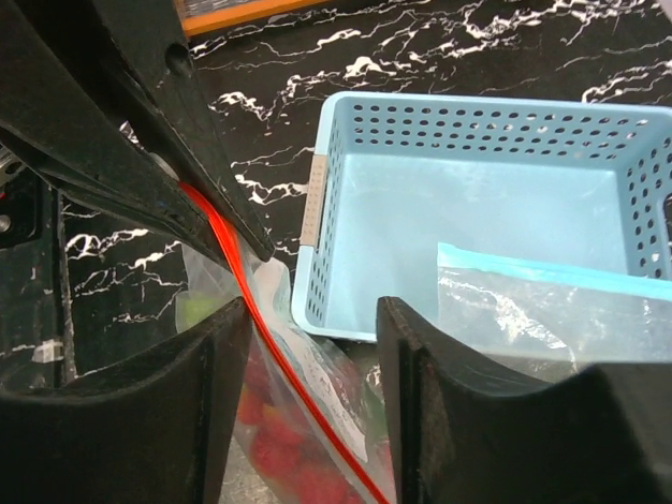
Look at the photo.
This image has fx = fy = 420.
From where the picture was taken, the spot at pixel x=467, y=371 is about 7.6 cm away.
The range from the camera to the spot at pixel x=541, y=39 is 47.4 cm.
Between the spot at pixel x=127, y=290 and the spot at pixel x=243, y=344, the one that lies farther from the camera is the spot at pixel x=127, y=290.
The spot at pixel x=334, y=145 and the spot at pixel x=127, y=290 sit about 24.2 cm from each other.
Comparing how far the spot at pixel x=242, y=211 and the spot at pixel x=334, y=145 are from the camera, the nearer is the spot at pixel x=242, y=211.
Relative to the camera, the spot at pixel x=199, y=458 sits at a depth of 9.6 cm.
